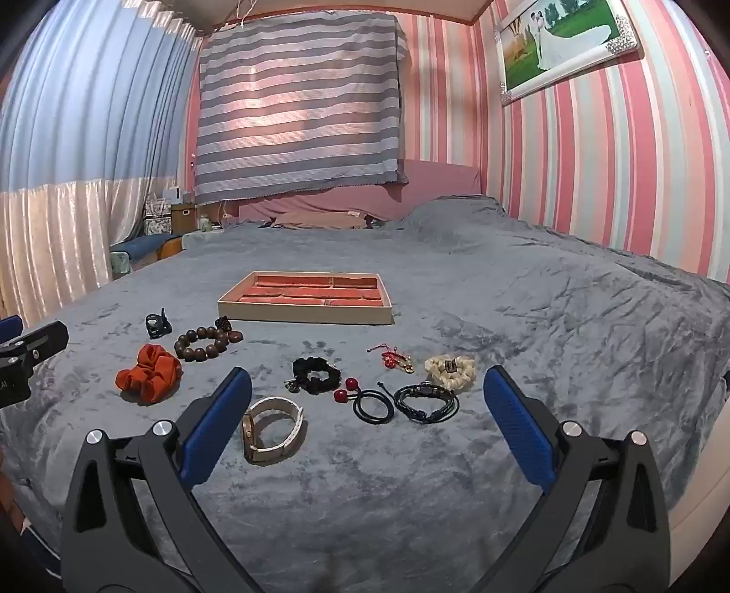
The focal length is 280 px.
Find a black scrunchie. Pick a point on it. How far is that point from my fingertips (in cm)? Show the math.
Where the fingertips would meet: pixel (367, 368), depth ≈ 12.9 cm
Black scrunchie: pixel (302, 367), depth ≈ 35.9 cm
Ahead = object depth - fingertip depth = 35.9 - 12.9 = 23.0 cm
Right of the fingertips ≈ -8.4 cm
Down from the fingertips ≈ 6.6 cm
Straight-line distance = sqrt(ahead^2 + right^2 + down^2) = sqrt(23.0^2 + (-8.4)^2 + 6.6^2) = 25.4 cm
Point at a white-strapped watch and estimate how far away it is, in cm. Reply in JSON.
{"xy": [252, 454], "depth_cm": 21.0}
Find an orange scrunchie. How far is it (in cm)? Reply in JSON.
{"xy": [158, 369], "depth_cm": 27.4}
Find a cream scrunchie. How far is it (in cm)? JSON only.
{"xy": [465, 375], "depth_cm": 33.2}
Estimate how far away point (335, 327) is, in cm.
50.0
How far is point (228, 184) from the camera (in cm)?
202.2
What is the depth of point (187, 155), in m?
2.048
